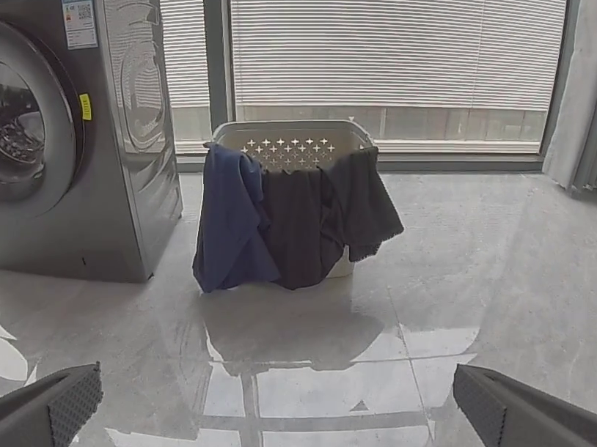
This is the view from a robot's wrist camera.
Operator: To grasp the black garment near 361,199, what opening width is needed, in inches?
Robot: 4.7 in
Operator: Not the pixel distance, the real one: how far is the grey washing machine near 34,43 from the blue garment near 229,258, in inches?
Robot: 23.5 in
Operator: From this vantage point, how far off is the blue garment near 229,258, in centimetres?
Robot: 81.9 cm
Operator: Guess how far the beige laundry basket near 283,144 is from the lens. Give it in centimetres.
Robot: 105.1 cm
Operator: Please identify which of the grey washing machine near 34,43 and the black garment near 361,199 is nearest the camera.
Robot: the grey washing machine
